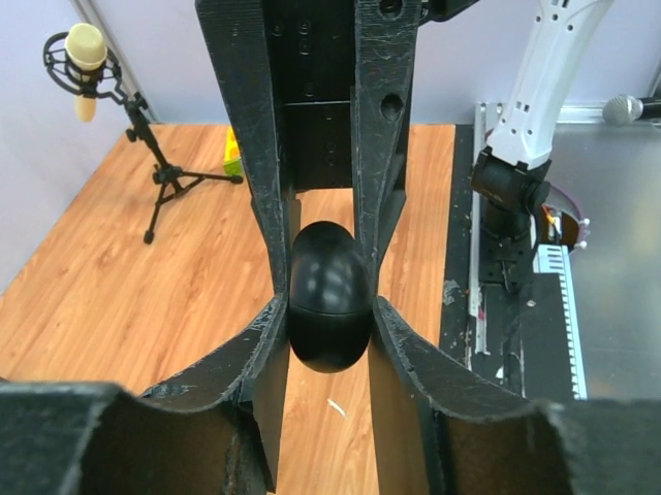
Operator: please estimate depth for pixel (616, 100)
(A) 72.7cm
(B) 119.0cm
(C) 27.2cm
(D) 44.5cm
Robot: (A) 72.7cm
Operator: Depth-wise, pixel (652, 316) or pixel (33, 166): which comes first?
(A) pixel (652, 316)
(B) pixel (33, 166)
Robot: (A) pixel (652, 316)
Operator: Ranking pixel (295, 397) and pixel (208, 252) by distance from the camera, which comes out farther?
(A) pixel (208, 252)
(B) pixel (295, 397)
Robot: (A) pixel (208, 252)
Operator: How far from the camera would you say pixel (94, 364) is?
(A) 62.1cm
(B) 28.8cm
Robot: (A) 62.1cm
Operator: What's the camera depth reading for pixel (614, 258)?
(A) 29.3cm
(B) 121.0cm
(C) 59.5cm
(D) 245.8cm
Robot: (C) 59.5cm
